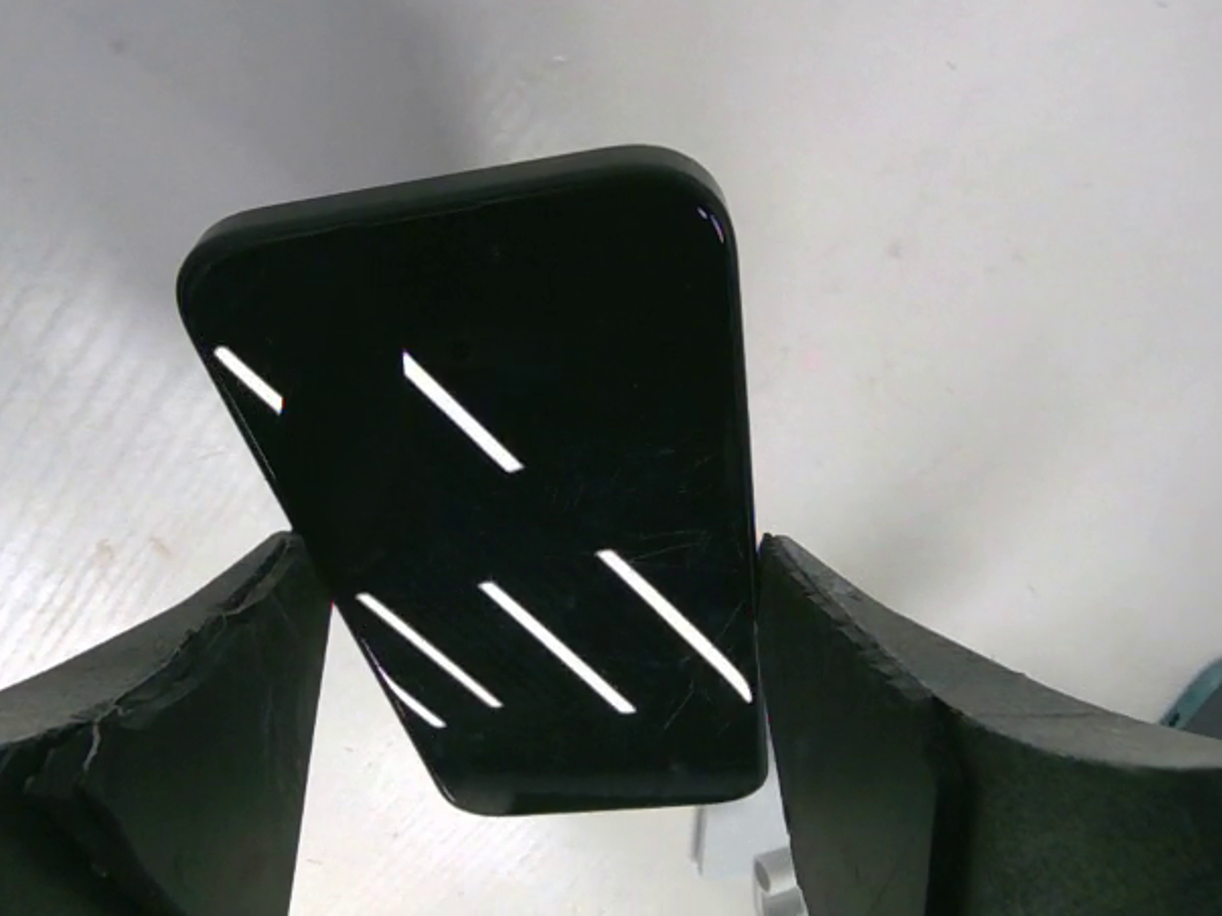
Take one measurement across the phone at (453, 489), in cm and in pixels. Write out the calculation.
Physical size ~ 6.5 cm
Edge pixels: (280, 501), (749, 470)
Apparent size = sqrt((749 - 280)**2 + (501 - 470)**2) = 470 px
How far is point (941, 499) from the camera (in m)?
0.272
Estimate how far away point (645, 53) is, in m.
0.171
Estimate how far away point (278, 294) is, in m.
0.105
